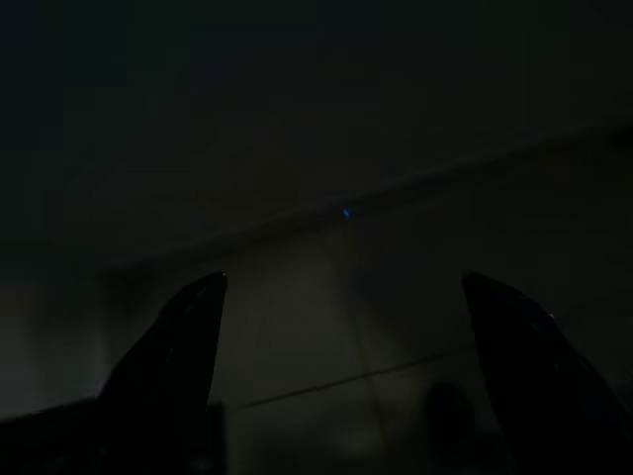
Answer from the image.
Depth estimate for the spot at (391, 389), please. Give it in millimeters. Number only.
624
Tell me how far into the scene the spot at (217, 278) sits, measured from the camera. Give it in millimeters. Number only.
103
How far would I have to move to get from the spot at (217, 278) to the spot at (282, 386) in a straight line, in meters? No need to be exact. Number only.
0.59
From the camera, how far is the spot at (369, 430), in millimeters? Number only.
609
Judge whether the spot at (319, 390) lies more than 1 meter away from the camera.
no
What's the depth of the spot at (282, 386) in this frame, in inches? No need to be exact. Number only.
26
